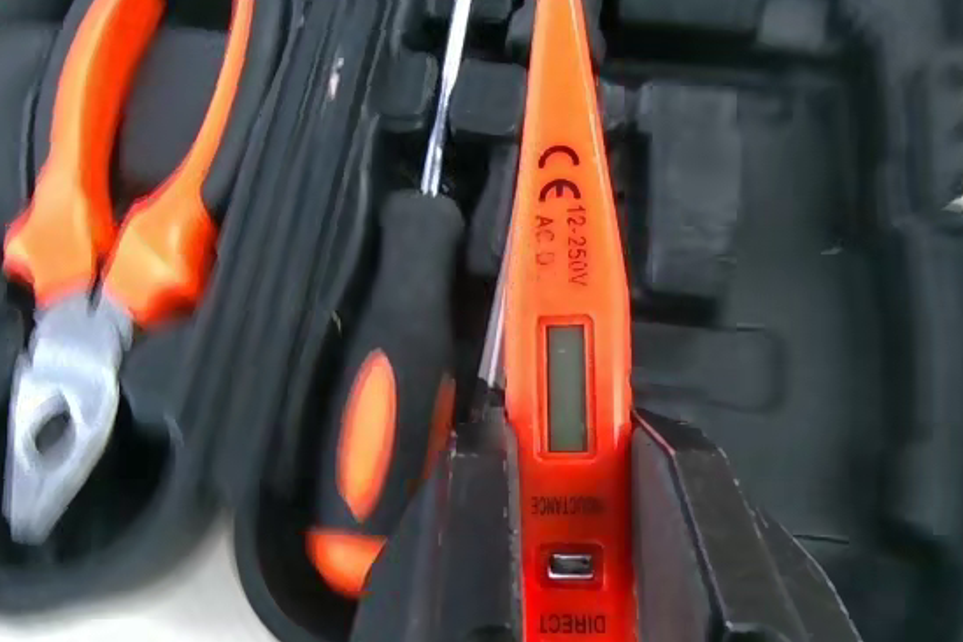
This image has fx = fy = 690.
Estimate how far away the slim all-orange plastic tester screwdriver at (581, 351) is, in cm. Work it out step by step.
True span ≈ 1.8 cm
Edge pixels: (501, 353), (630, 350)
Apparent span = √((630 - 501)² + (353 - 350)²) = 129 px
Distance = focal length · true span / apparent span = 690 · 1.8 / 129 = 9.6 cm
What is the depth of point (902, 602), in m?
0.12
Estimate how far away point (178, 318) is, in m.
0.13
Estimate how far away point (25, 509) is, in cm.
12.4
